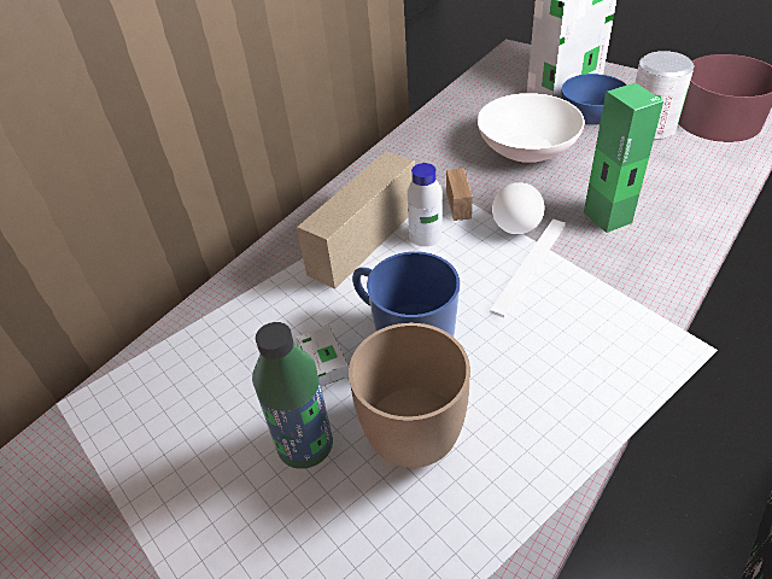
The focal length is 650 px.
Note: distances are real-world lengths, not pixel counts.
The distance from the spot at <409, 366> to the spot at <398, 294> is 0.114 metres.
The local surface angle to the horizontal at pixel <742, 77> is 87°.
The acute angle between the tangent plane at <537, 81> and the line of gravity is 0°.
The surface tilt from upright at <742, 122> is 3°.
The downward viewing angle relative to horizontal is 45°.
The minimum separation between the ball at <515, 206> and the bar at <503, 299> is 0.013 metres.
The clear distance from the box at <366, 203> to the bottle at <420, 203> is 0.019 metres.
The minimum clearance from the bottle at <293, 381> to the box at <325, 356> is 0.038 metres.
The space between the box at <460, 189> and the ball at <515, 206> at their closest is 0.029 metres.
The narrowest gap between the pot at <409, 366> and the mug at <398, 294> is 0.020 metres.
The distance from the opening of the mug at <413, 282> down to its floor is 0.077 metres.
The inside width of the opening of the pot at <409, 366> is 0.104 metres.
